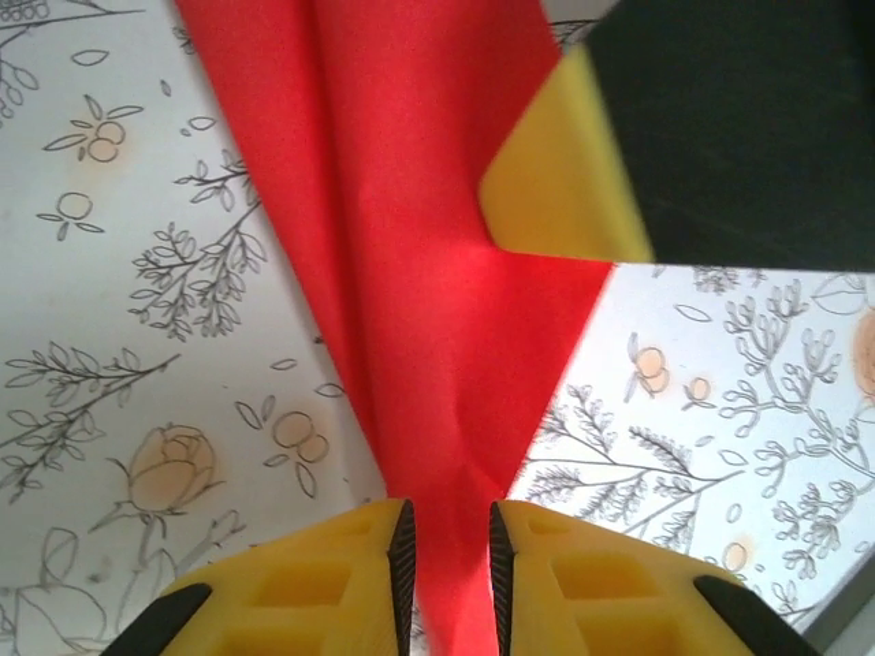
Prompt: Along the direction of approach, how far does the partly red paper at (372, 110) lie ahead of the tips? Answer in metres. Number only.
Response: 0.059

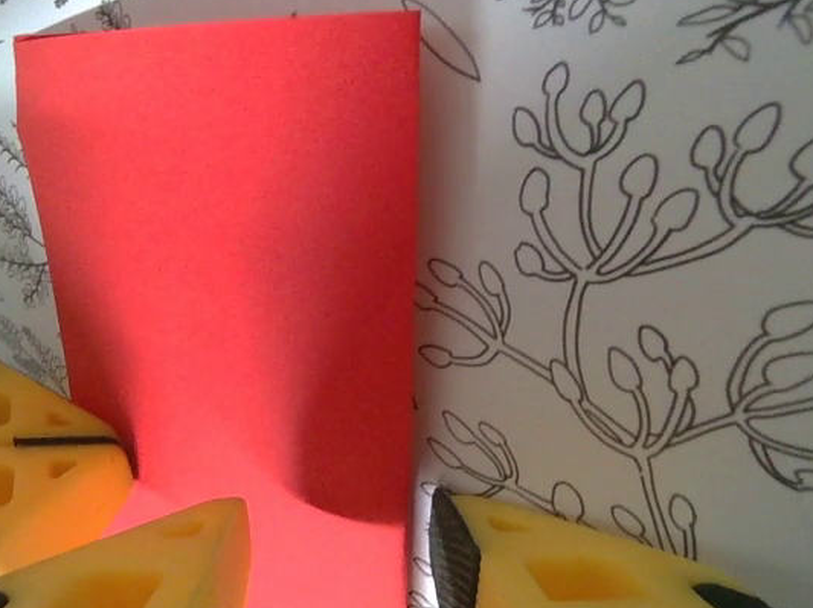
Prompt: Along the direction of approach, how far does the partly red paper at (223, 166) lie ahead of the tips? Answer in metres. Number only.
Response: 0.024

